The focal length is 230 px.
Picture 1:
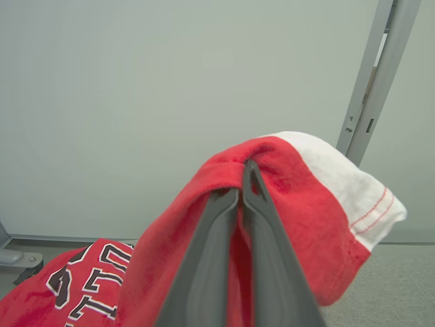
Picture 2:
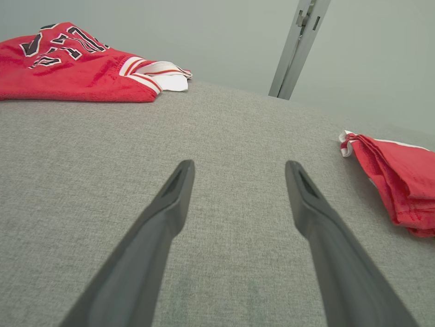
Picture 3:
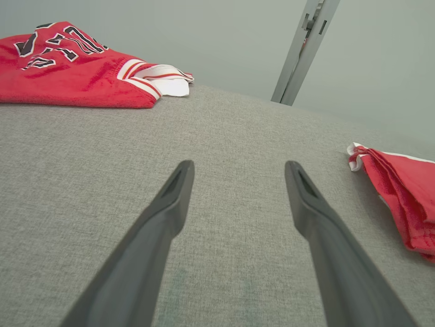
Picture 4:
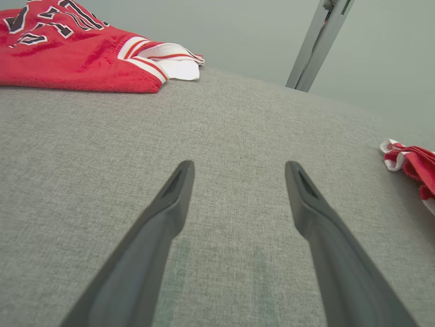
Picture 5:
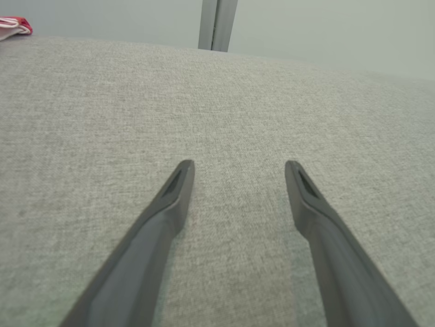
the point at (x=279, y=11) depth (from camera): 51.0 cm.
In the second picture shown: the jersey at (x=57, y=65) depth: 29.8 cm.
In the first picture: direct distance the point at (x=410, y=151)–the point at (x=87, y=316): 70.0 cm.
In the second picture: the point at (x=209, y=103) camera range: 33.4 cm.
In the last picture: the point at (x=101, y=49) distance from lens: 20.2 cm.
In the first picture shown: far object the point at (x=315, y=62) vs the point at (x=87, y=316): The point at (x=315, y=62).
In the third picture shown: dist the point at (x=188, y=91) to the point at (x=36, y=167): 21.1 cm.
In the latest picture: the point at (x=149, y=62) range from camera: 19.4 cm.
